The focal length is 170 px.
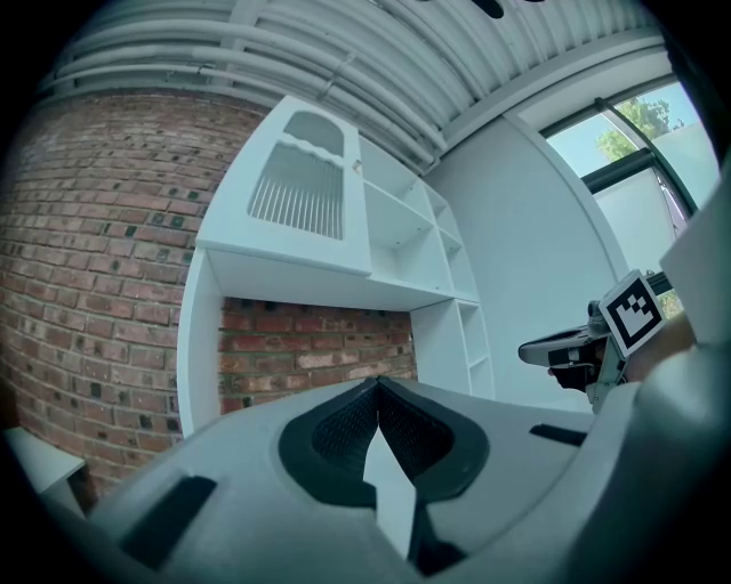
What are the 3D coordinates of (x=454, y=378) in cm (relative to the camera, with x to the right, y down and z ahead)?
(30.6, 31.6, 55.4)

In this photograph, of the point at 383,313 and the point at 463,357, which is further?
the point at 383,313

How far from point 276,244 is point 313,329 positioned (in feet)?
1.232

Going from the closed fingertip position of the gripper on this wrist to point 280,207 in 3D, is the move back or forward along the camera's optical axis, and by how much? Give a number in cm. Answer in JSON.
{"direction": "forward", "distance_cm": 15.5}

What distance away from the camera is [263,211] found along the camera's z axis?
242 millimetres

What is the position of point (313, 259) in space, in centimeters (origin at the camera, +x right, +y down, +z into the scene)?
(-9.1, -5.2, 27.0)

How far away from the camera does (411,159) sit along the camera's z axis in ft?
4.074

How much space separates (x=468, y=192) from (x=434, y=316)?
1118 mm

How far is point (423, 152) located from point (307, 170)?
131.1 cm

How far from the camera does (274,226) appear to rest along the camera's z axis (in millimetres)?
243

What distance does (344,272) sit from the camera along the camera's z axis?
313 millimetres

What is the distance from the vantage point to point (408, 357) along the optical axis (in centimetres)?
78.0

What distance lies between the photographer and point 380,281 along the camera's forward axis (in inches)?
14.87

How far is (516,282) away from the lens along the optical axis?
32.85 inches

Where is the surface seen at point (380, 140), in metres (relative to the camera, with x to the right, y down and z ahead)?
(0.084, -1.146, 1.060)

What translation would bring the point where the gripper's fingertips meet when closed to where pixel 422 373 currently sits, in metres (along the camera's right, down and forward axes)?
(0.210, 0.290, 0.556)

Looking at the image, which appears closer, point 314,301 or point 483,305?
point 314,301

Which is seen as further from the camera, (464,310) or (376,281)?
(464,310)

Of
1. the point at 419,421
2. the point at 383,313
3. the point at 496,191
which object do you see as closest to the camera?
the point at 419,421

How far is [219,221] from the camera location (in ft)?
0.622

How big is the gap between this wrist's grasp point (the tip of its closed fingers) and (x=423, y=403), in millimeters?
42

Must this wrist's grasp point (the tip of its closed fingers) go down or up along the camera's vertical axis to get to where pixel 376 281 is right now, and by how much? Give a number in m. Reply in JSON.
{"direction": "up", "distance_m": 0.076}

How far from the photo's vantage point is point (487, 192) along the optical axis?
3.318 ft

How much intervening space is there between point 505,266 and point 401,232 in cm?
72.7

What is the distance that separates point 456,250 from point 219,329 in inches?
42.00

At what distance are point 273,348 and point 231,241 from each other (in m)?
0.368

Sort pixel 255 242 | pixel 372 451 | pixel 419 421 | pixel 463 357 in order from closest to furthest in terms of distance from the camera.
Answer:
pixel 419 421
pixel 255 242
pixel 372 451
pixel 463 357
